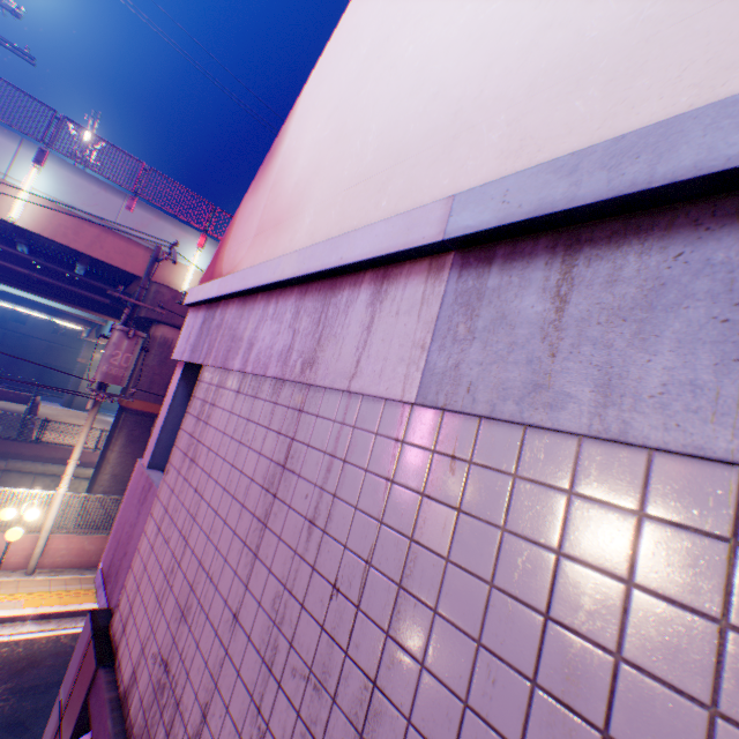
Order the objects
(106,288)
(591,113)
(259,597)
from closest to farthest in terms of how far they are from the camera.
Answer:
(591,113)
(259,597)
(106,288)

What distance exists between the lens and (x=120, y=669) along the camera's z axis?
2.44 metres

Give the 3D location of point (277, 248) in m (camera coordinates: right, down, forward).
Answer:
(-0.68, -0.89, 2.73)

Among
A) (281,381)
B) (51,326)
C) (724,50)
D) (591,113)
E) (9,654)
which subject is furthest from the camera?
(51,326)

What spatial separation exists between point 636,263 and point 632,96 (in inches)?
22.2

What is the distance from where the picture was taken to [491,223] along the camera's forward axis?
118cm

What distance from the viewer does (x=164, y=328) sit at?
43.9ft

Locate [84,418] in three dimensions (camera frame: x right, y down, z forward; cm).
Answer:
(-2542, 438, 3300)

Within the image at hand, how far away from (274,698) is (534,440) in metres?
1.34

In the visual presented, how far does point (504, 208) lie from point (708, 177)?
49 cm

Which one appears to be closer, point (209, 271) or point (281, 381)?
point (281, 381)

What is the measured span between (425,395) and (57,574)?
14107 mm

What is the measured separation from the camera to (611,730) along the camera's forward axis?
70 centimetres

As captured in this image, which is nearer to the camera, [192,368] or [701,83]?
[701,83]

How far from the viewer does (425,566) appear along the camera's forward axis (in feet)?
3.54

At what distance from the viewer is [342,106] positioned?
2670 mm

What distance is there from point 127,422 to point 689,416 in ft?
50.2

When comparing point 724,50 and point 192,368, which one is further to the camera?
point 192,368

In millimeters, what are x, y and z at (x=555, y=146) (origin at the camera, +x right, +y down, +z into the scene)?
(608, -728, 1204)

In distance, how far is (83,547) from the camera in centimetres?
1108

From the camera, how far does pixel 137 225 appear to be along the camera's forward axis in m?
13.2

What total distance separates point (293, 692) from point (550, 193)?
1.83 meters

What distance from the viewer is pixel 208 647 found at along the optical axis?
1.77 meters
